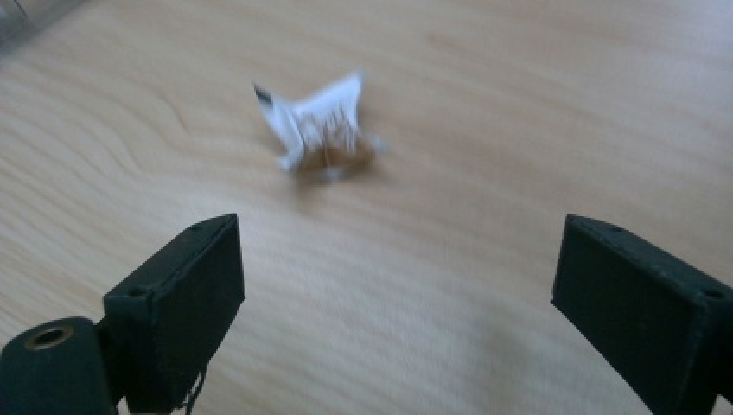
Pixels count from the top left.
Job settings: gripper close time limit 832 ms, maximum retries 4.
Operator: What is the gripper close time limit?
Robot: 832 ms
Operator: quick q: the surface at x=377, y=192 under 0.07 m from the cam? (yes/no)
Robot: no
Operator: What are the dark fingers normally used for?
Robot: Gripping and picking up objects
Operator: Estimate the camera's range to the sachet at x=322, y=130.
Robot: 0.148 m
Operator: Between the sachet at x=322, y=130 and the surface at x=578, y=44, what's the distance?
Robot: 0.143 m
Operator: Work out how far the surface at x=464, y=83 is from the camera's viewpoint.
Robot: 0.178 m
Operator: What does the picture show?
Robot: A small white and brown wrapped packet lies on a light wooden surface, with two dark gripper fingers in the foreground.
